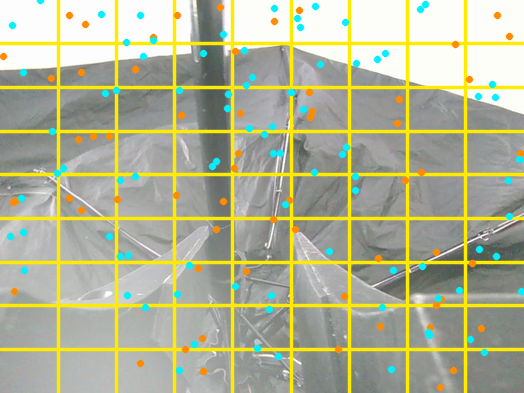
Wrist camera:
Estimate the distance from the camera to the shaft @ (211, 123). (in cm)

9.0

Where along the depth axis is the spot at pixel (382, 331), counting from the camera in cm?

4.0

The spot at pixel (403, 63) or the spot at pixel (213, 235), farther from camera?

spot at pixel (403, 63)

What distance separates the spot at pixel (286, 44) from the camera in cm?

49.3

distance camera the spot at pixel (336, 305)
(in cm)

6.7

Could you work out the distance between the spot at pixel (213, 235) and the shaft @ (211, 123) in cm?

4.5

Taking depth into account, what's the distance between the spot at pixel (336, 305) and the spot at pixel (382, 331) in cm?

2.7

